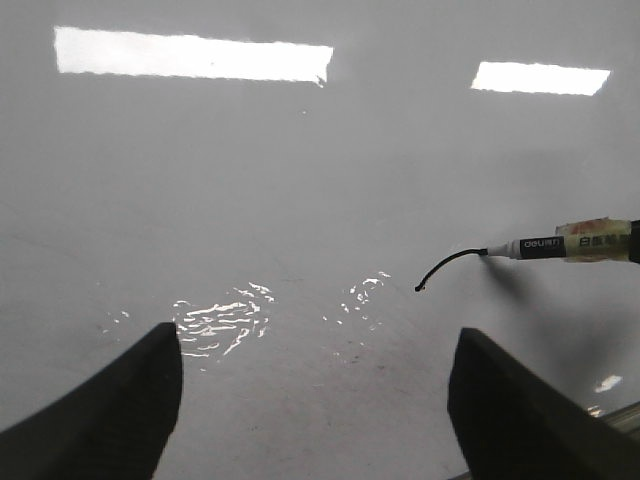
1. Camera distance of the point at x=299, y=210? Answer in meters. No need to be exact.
0.30 m
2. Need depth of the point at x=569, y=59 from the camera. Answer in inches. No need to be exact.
17 in
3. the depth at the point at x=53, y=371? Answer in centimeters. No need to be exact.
24 cm
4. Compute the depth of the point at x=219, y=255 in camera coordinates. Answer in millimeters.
277 mm
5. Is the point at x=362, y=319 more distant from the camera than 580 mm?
no
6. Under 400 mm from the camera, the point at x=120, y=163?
yes
